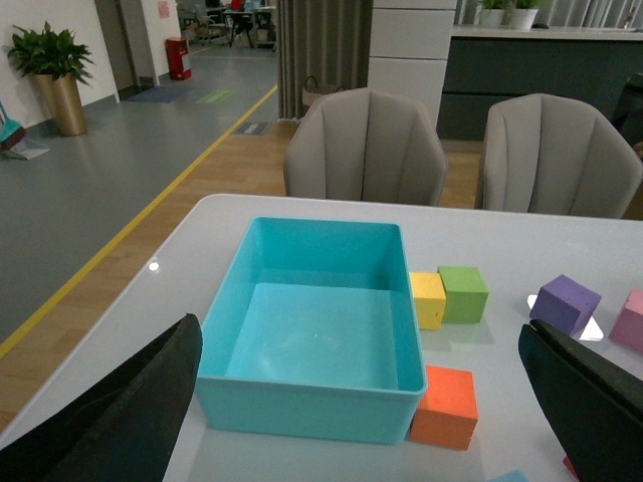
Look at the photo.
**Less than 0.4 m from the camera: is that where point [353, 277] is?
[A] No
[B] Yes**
A

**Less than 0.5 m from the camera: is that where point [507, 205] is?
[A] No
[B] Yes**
A

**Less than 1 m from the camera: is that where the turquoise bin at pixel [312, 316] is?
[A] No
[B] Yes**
B

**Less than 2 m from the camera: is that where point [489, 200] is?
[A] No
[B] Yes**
B

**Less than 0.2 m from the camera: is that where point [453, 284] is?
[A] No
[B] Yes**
A

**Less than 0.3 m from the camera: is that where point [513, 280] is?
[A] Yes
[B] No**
B

